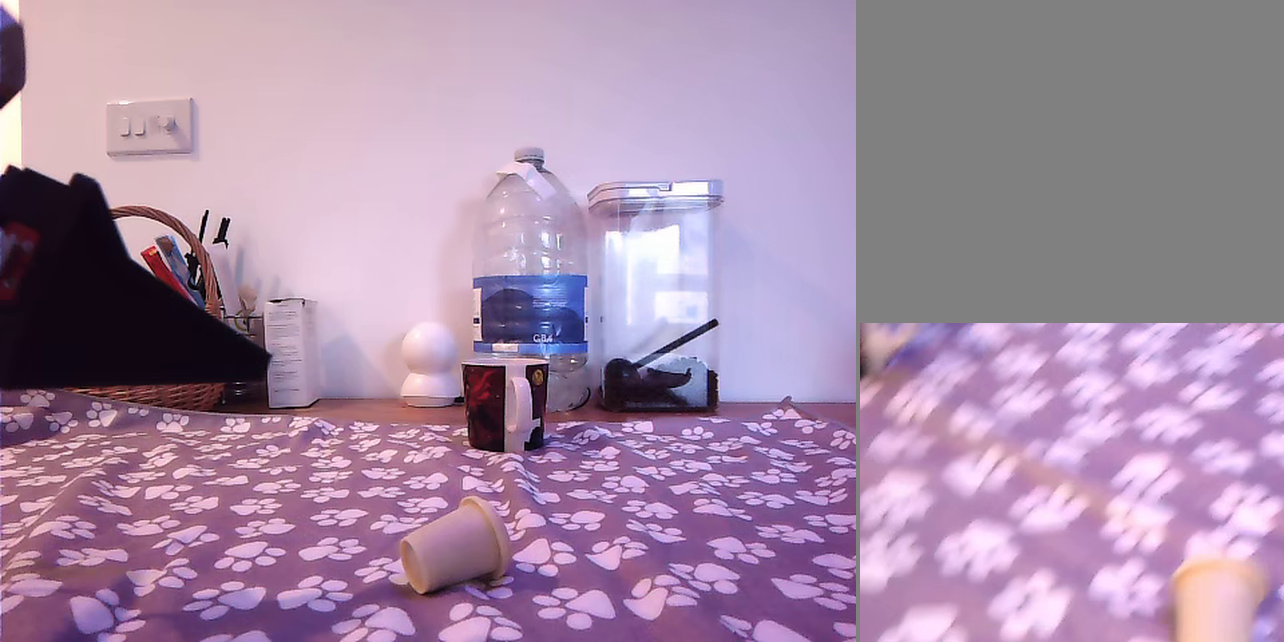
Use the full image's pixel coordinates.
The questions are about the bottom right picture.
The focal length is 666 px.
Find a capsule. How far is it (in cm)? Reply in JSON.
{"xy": [1214, 619], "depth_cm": 24.3}
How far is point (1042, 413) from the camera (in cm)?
38.2
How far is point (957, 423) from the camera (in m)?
0.368
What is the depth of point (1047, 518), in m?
0.316
